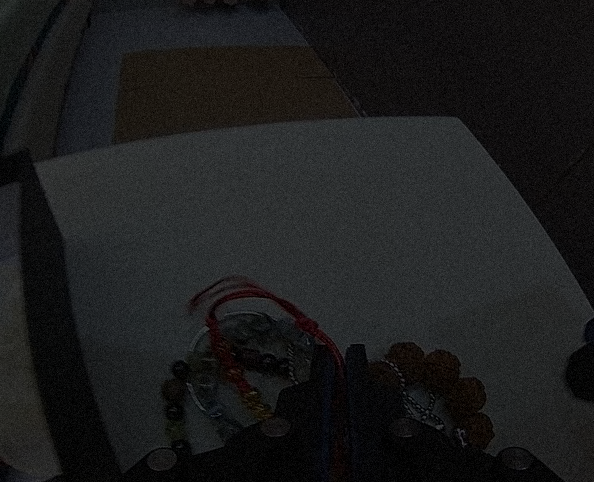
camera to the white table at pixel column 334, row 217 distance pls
The camera is 19.4 centimeters from the white table at pixel column 334, row 217.
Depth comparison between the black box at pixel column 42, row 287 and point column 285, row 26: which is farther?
That would be point column 285, row 26.
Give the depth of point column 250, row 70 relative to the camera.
Somewhere near 105.5 centimeters.
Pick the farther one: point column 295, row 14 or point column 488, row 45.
My answer is point column 295, row 14.
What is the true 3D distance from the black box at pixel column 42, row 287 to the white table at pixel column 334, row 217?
They're about 14.4 centimeters apart.
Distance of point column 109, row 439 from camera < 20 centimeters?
Yes
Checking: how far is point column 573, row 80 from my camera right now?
The depth is 42.7 centimeters.
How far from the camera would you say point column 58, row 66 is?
Its depth is about 63.9 centimeters.
